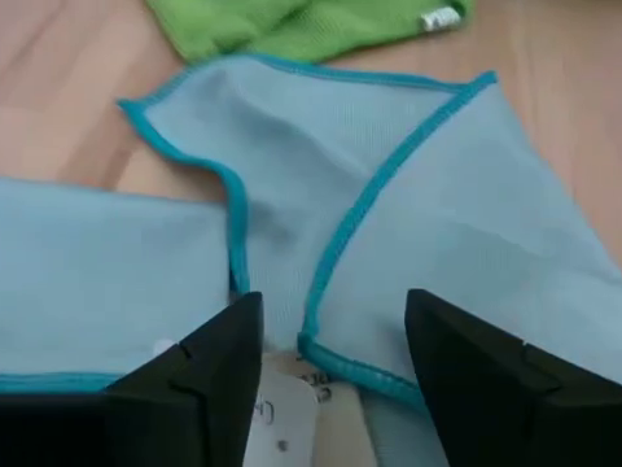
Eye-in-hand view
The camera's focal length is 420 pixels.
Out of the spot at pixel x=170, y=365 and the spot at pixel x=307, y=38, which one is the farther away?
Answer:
spot at pixel x=307, y=38
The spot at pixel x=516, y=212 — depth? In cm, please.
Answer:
16.3
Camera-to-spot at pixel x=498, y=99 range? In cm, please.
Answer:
19.2
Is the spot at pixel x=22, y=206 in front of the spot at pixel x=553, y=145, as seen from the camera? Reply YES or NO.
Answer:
YES
